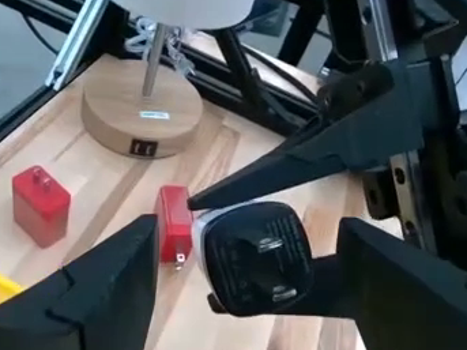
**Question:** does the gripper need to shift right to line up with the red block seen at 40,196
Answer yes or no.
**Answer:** no

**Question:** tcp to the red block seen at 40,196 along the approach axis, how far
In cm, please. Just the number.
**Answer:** 23.0

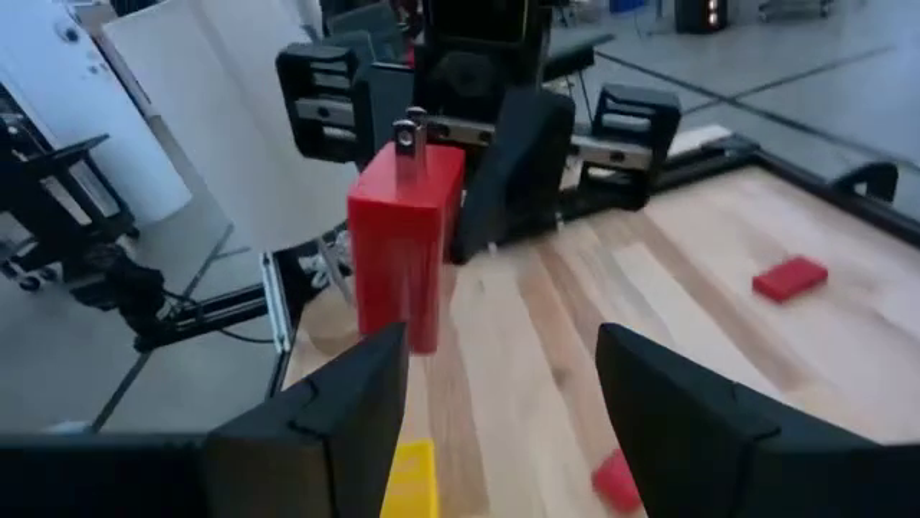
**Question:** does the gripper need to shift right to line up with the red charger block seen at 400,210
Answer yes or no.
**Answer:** no

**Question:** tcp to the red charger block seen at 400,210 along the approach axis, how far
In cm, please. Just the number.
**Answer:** 2.7

